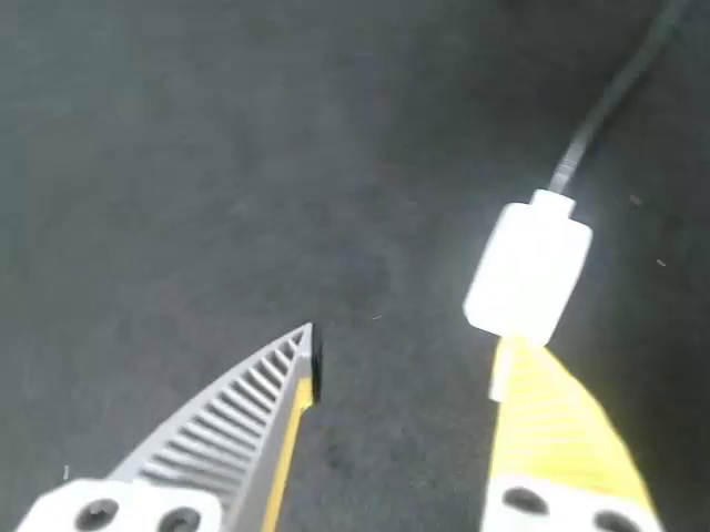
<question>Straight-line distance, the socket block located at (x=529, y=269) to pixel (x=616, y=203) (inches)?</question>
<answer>about 1.7in</answer>
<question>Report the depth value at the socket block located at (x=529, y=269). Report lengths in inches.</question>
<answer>about 7.7in</answer>
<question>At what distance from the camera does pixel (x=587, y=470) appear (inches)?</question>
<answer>about 3.2in</answer>
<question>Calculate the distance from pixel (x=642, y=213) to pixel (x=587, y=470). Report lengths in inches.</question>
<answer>about 5.8in</answer>
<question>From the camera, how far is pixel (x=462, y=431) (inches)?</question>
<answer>about 8.5in</answer>
